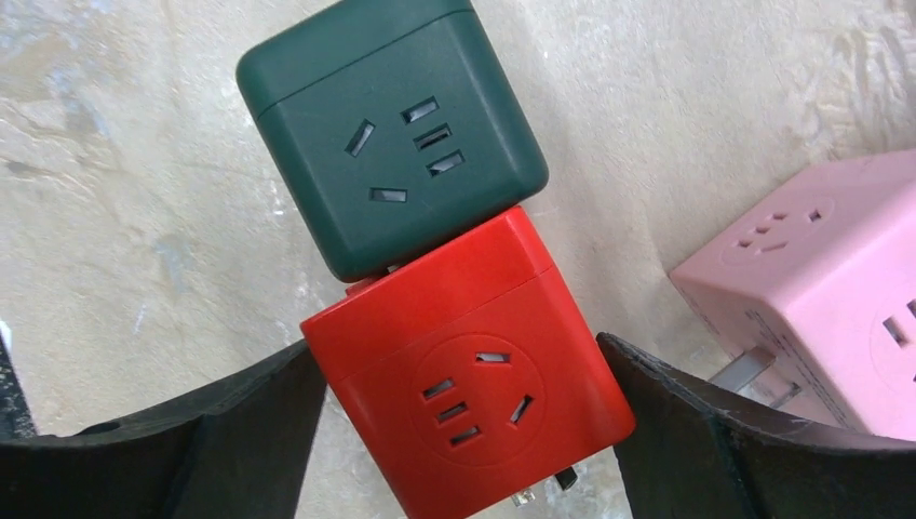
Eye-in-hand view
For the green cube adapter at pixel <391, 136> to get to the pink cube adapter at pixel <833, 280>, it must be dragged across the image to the right.
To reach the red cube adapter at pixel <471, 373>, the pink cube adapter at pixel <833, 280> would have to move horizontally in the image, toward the left.
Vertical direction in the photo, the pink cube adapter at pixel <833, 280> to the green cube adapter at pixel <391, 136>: up.
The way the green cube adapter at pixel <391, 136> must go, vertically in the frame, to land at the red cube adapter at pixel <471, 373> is down.
